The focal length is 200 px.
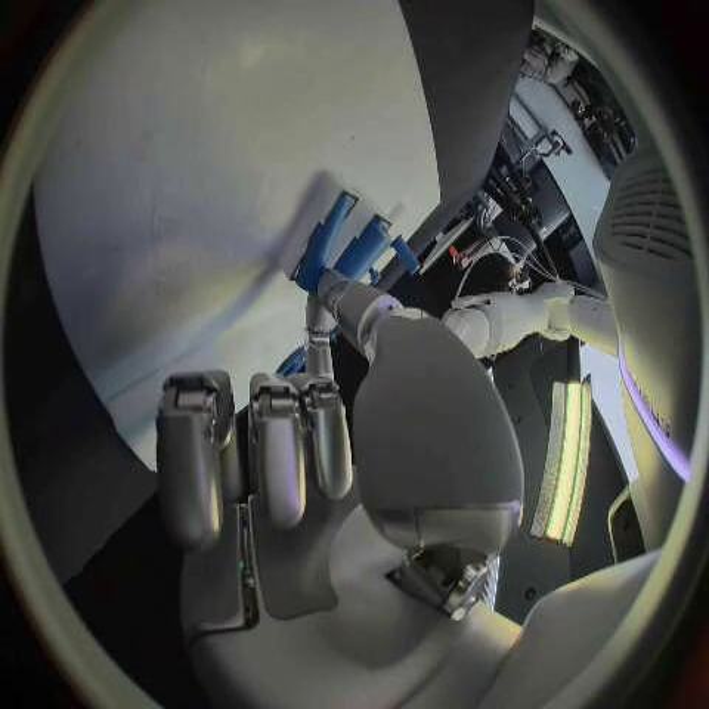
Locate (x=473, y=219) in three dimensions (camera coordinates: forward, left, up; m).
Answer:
(1.232, -0.960, 0.841)

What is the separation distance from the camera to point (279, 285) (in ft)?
0.438

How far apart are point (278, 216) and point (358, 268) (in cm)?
6.6

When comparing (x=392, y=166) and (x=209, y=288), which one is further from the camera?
(x=392, y=166)

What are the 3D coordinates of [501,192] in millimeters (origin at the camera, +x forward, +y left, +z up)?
(428, -467, 400)

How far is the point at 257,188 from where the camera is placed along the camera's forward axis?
0.063 meters

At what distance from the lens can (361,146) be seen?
8.2 centimetres

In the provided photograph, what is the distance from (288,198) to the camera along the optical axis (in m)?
0.079

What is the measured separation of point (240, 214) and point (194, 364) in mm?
90

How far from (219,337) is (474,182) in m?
0.557

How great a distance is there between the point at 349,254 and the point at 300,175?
6.1cm

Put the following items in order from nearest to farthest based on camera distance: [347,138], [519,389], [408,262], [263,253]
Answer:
[347,138] → [263,253] → [408,262] → [519,389]

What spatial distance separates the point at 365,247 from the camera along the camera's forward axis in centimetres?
12.5

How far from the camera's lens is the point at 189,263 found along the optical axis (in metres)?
0.061

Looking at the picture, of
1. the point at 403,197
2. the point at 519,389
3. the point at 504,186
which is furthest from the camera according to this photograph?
the point at 519,389

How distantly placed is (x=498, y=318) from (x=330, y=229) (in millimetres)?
443

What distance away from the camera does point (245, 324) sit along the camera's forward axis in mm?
134

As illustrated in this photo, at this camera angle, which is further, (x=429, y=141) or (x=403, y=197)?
(x=403, y=197)

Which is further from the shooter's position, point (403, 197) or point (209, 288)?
point (403, 197)

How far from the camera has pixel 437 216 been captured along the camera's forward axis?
0.364 m

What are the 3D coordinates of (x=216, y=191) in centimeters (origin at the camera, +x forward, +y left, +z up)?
(5.0, 4.6, 4.5)

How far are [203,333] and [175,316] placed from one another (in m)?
0.028

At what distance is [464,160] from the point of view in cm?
19.6
